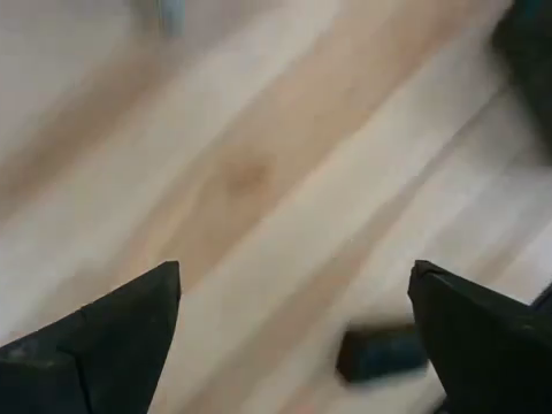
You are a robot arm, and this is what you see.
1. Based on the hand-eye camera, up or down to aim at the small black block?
Down.
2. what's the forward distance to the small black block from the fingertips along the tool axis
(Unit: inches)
3 inches.
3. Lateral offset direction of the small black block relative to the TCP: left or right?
Right.
